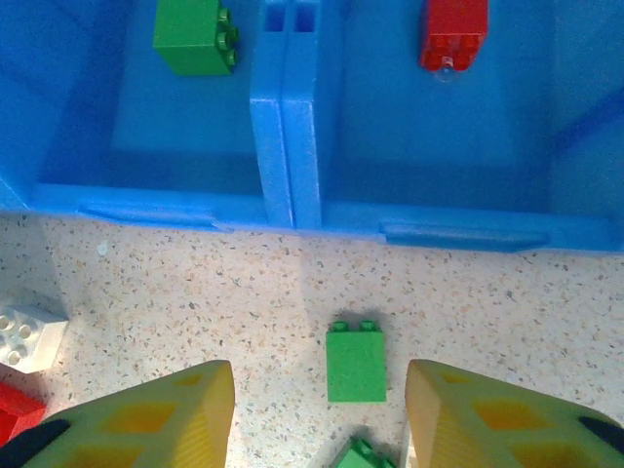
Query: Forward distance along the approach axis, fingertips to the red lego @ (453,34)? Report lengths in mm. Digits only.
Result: 161
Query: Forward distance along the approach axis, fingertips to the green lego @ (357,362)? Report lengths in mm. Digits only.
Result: 88
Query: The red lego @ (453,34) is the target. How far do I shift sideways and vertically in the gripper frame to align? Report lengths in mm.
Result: right by 73; up by 80
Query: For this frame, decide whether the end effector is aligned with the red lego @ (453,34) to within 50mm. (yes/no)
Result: No.
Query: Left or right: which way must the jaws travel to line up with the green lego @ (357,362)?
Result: right
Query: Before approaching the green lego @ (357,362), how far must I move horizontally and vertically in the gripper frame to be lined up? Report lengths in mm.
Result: right by 22; down by 80
